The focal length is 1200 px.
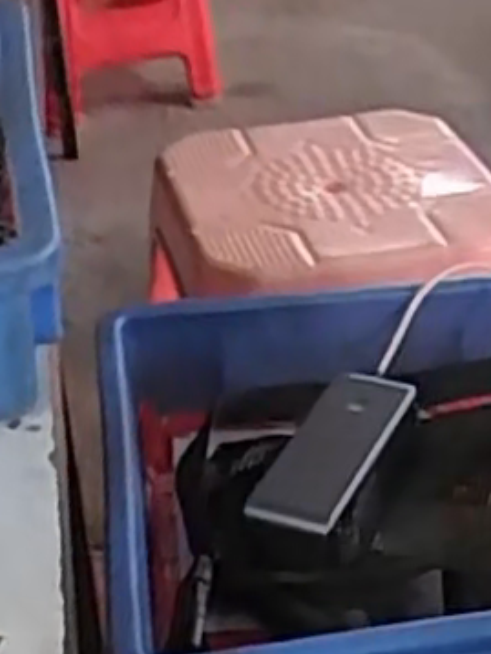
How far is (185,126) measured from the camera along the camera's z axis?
262.0 centimetres

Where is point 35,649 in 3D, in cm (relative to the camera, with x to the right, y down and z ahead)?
(-6.4, 9.9, 36.4)

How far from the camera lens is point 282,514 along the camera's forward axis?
1.905 ft

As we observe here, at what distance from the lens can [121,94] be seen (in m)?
2.596

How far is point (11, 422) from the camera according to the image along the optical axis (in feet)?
1.551

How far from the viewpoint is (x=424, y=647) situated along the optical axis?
0.479 meters

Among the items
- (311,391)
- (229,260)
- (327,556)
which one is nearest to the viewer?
(327,556)

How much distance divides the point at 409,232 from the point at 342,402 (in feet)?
1.147

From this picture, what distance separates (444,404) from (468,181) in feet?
1.298

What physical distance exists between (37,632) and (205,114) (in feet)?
7.905

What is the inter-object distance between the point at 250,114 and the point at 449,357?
2.168 m

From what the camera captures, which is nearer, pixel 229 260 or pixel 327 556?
pixel 327 556

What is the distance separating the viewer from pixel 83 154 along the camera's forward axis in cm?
256.5

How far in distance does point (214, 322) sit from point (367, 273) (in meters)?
0.270

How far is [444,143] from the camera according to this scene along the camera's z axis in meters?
1.137

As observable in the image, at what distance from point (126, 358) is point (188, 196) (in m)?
0.361

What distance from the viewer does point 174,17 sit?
9.113 ft

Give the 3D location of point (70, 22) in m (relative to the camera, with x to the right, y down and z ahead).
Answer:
(-0.381, -0.662, 2.758)

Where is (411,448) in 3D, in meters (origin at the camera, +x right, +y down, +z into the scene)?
(0.099, 0.072, 0.704)

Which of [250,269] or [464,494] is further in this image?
[250,269]

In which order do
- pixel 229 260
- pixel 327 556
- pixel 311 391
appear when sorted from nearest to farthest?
pixel 327 556, pixel 311 391, pixel 229 260

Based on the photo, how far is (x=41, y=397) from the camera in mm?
478

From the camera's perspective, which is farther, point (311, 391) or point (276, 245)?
point (276, 245)
